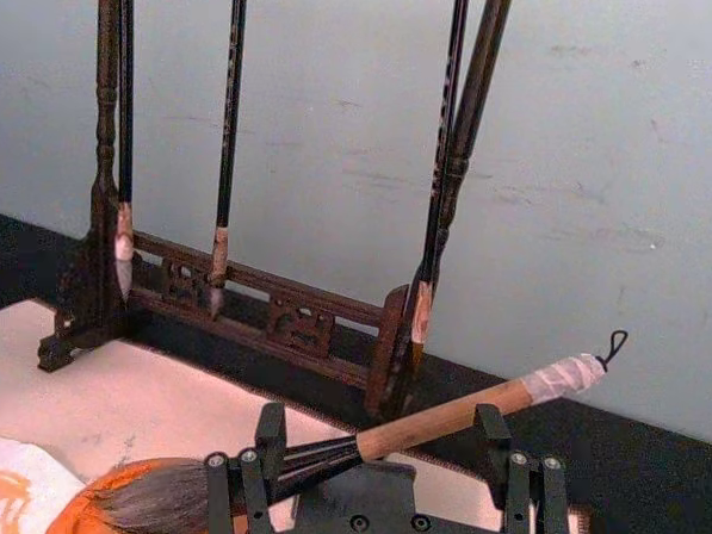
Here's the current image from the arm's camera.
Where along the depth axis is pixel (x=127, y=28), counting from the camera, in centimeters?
Pixel (x=127, y=28) sits about 29.9cm away.
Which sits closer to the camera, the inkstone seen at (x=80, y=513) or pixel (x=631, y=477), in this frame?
Pretty sure it's the inkstone seen at (x=80, y=513).
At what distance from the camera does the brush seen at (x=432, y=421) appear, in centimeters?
That's 21.5cm.
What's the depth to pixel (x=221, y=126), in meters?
0.487m from the camera.
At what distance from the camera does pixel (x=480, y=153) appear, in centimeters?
The depth is 40.4cm.
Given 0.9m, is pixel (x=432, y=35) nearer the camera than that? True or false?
true
